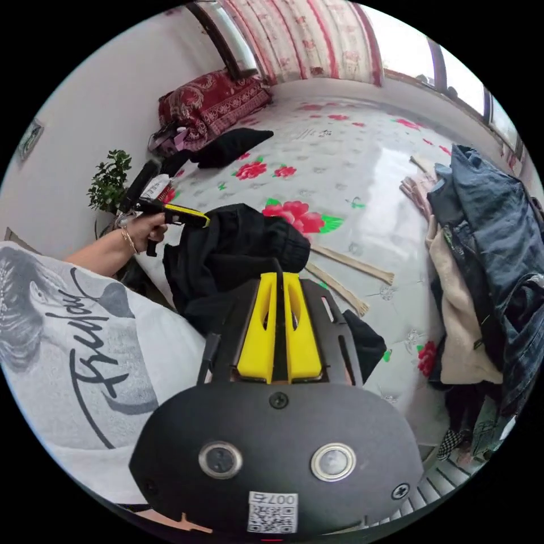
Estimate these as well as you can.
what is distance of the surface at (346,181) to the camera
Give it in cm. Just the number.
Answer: 43.0
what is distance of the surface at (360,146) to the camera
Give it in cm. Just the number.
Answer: 49.0
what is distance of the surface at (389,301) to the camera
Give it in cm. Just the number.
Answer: 28.4
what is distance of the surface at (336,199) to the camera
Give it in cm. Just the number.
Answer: 41.1
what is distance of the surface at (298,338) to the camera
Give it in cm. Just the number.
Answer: 7.1
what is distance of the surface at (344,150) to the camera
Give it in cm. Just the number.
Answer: 49.9
